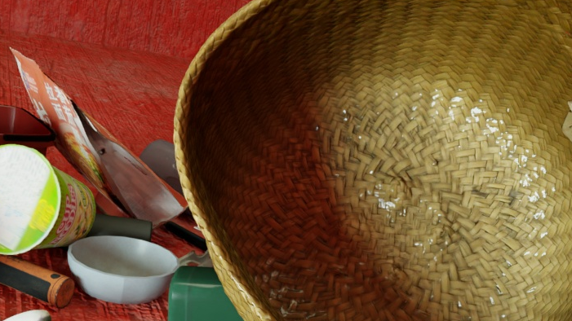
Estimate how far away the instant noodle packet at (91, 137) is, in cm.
84.5
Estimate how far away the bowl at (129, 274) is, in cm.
72.2
